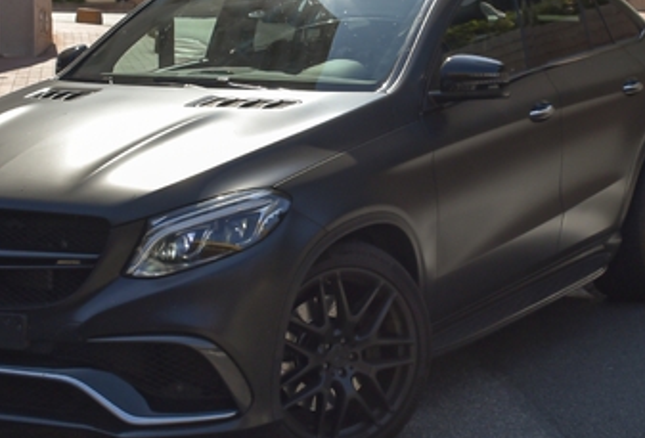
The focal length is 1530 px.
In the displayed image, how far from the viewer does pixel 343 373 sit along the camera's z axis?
15.0 ft

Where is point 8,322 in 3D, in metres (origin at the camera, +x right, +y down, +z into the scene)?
(-0.88, 0.29, 4.28)

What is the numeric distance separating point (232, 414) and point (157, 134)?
36.3 inches

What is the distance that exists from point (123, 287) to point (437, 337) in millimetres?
1334

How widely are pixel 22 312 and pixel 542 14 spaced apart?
9.41 ft

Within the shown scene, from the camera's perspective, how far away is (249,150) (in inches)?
176

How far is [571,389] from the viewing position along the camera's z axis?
5.52m

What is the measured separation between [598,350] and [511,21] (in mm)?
1345

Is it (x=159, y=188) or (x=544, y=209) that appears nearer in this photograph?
(x=159, y=188)

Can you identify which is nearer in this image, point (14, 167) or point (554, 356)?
point (14, 167)

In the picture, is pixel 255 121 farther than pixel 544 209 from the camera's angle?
No

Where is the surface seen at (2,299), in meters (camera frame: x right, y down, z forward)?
(-0.91, 0.23, 4.33)

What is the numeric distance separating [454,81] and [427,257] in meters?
0.63

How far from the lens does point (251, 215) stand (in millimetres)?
4318

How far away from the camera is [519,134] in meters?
5.63

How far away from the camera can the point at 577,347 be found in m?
6.17

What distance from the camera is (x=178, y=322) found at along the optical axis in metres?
4.16

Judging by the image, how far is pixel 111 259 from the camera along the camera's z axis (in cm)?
420

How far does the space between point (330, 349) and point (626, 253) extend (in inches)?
99.0

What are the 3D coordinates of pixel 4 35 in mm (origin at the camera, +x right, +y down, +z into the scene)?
(-5113, -2956, 24457)

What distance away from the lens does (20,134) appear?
4851 millimetres
